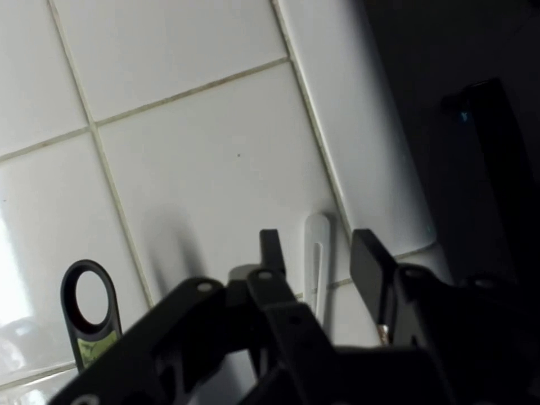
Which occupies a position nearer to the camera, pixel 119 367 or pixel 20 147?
pixel 119 367

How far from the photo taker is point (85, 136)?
7.99 inches

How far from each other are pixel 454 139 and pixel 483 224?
0.23 meters

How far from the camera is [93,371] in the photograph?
0.260 feet

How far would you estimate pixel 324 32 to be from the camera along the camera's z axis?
201 mm

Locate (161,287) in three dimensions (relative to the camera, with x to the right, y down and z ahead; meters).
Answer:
(-0.054, 0.043, 0.202)

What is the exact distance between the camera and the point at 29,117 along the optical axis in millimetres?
203

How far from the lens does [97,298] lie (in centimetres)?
17.9

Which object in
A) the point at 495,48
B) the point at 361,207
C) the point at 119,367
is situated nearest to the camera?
the point at 119,367

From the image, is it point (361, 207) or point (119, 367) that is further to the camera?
point (361, 207)

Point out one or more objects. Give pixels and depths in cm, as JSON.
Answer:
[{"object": "white slotted handle", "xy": [317, 225], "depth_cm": 20.2}, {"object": "black ringed handle", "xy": [92, 328], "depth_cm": 16.9}]

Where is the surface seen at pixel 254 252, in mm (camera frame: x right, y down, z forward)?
(-8, 24, 202)

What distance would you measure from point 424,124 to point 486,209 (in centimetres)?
26.5

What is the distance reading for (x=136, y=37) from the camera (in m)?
0.20

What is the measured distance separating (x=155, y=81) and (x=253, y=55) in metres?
0.05

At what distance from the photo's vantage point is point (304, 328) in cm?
8.7

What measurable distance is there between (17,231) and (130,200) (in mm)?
61

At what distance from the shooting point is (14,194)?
0.20 metres
